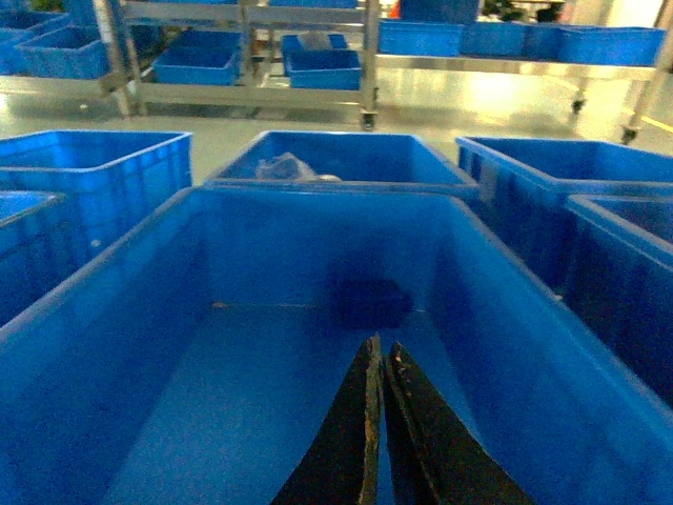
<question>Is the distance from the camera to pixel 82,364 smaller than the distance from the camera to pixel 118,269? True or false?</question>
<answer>true</answer>
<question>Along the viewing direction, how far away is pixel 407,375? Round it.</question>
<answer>9 cm</answer>
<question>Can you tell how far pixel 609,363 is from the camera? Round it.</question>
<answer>22 cm</answer>
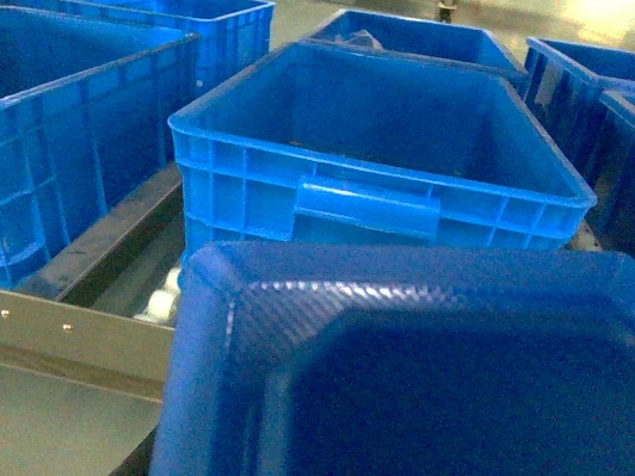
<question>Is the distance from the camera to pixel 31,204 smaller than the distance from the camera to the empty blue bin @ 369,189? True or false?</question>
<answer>false</answer>
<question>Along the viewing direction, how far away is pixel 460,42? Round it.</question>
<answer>108 cm</answer>
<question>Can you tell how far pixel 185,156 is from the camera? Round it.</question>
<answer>37 cm</answer>
